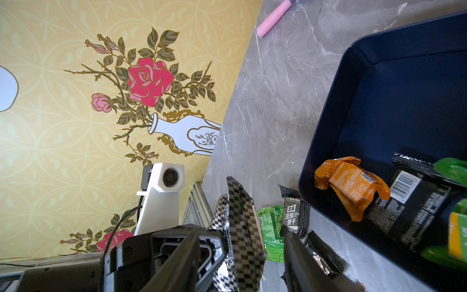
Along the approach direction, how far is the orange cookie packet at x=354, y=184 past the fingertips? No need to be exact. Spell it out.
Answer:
Nine centimetres
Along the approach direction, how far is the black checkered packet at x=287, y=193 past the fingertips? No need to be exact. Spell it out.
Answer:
Fifteen centimetres
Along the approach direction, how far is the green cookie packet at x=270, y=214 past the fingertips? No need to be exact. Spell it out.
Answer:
Fifteen centimetres
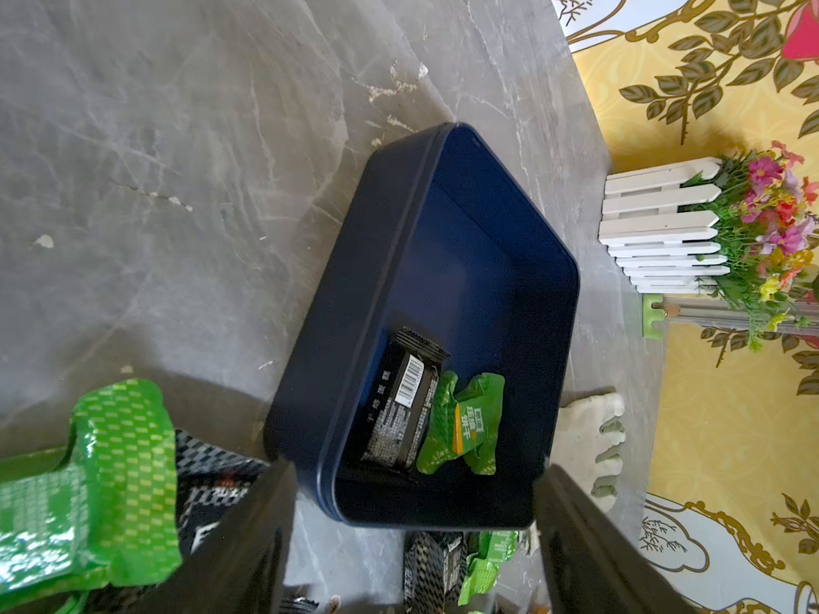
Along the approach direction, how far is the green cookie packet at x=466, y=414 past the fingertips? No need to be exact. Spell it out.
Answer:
Twelve centimetres
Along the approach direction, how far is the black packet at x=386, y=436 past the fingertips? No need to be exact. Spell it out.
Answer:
Nine centimetres
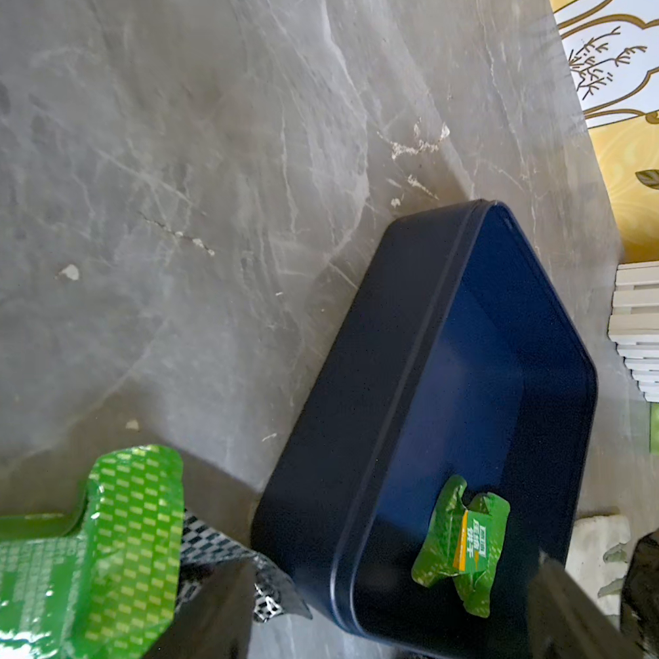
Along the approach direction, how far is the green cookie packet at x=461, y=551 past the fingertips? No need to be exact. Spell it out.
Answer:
Eleven centimetres
